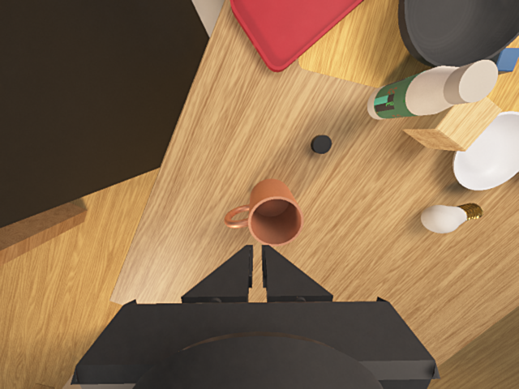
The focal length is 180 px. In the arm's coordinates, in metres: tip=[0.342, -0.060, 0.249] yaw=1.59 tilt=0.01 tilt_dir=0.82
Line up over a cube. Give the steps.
Cube: at (453, 126)
Going straight down, the gripper lands at: (256, 183)
Error right in the image ≈ 0.236 m
Error up in the image ≈ 0.085 m
Image right, in the arm's axes = (cos(yaw), sin(yaw)) = (cos(1.59), sin(1.59)) = (-0.019, 1.000)
Image up, in the arm's axes = (-sin(yaw), cos(yaw)) = (-1.000, -0.019)
Move = error right × image right + error up × image up = 0.236 × (-0.019, 1.000) + 0.085 × (-1.000, -0.019) = (-0.089, 0.234) m
Goal = tip + move = (0.342, -0.060) + (-0.089, 0.234) = (0.253, 0.174) m
Length of the move = √((-0.089)² + 0.234²) = 0.250 m
Lined up to begin with (within 0.02 m)? 0.250 ≥ 0.02, so no
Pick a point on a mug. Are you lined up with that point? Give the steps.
Mug: at (271, 215)
Going straight down, the gripper lands at: (256, 183)
Error right in the image ≈ 0.025 m
Error up in the image ≈ -0.054 m
Image right, in the arm's axes = (cos(yaw), sin(yaw)) = (cos(1.59), sin(1.59)) = (-0.019, 1.000)
Image up, in the arm's axes = (-sin(yaw), cos(yaw)) = (-1.000, -0.019)
Move = error right × image right + error up × image up = 0.025 × (-0.019, 1.000) + (-0.054) × (-1.000, -0.019) = (0.054, 0.026) m
Goal = tip + move = (0.342, -0.060) + (0.054, 0.026) = (0.396, -0.034) m
Length of the move = √(0.054² + 0.026²) = 0.060 m
Lined up (within 0.02 m)? 0.060 ≥ 0.02, so no
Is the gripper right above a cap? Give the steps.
Cap: at (321, 144)
Going straight down, the gripper lands at: (256, 183)
Error right in the image ≈ 0.094 m
Error up in the image ≈ 0.061 m
Image right, in the arm's axes = (cos(yaw), sin(yaw)) = (cos(1.59), sin(1.59)) = (-0.019, 1.000)
Image up, in the arm's axes = (-sin(yaw), cos(yaw)) = (-1.000, -0.019)
Move = error right × image right + error up × image up = 0.094 × (-0.019, 1.000) + 0.061 × (-1.000, -0.019) = (-0.063, 0.093) m
Goal = tip + move = (0.342, -0.060) + (-0.063, 0.093) = (0.279, 0.033) m
Length of the move = √((-0.063)² + 0.093²) = 0.112 m
Lined up (within 0.02 m)? 0.112 ≥ 0.02, so no
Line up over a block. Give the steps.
Block: at (506, 60)
Going straight down, the gripper lands at: (256, 183)
Error right in the image ≈ 0.306 m
Error up in the image ≈ 0.161 m
Image right, in the arm's axes = (cos(yaw), sin(yaw)) = (cos(1.59), sin(1.59)) = (-0.019, 1.000)
Image up, in the arm's axes = (-sin(yaw), cos(yaw)) = (-1.000, -0.019)
Move = error right × image right + error up × image up = 0.306 × (-0.019, 1.000) + 0.161 × (-1.000, -0.019) = (-0.167, 0.303) m
Goal = tip + move = (0.342, -0.060) + (-0.167, 0.303) = (0.175, 0.243) m
Length of the move = √((-0.167)² + 0.303²) = 0.346 m
Lined up to begin with (within 0.02 m)? 0.346 ≥ 0.02, so no
